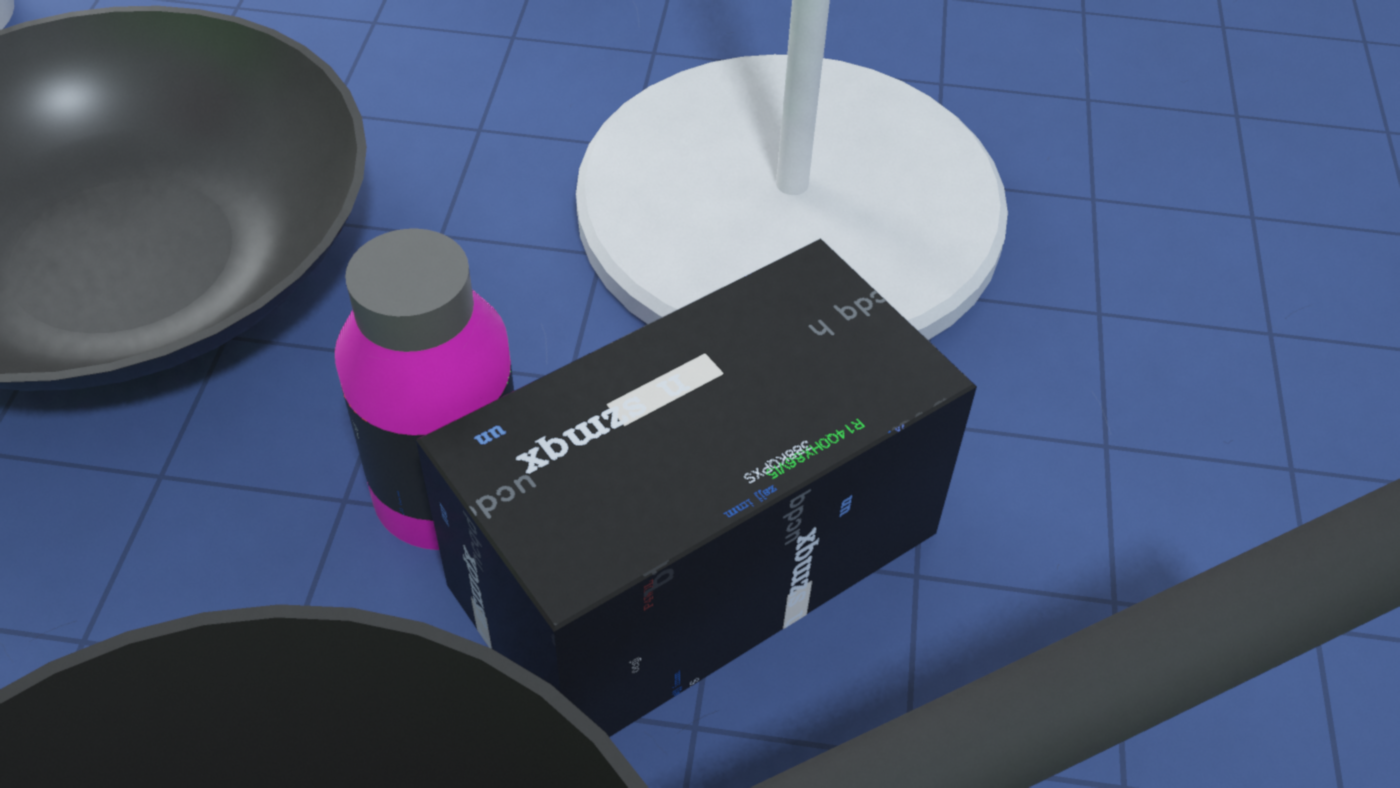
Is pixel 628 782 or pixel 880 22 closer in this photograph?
pixel 628 782

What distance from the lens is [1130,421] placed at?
44.3cm

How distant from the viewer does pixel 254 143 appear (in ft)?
1.627

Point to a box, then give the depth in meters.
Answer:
(696, 483), 0.339 meters

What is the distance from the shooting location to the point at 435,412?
0.359 metres

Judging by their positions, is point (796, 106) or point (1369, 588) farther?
point (796, 106)

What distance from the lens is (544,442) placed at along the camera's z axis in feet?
1.133

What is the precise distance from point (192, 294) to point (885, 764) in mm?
300

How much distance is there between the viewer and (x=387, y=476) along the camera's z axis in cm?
38.3

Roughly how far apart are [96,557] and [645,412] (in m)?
0.170

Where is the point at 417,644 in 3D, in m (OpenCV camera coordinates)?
(-0.057, 0.050, 0.285)

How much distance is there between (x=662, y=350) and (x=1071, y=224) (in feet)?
0.652

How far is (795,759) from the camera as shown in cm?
36.9

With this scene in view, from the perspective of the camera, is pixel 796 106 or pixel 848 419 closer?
pixel 848 419

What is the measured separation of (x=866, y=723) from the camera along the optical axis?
0.376 meters

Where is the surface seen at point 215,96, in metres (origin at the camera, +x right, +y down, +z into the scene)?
(-0.171, -0.105, 0.501)

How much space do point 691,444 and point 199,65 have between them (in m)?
0.267

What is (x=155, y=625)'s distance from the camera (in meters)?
0.281
